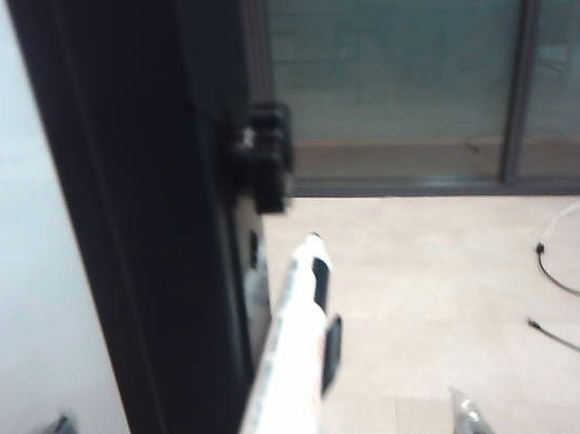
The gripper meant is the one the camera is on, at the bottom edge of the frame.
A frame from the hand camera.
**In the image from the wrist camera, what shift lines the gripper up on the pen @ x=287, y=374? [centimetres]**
right by 0.4 centimeters, then up by 0.1 centimeters

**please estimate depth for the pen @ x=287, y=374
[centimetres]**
10.5 centimeters

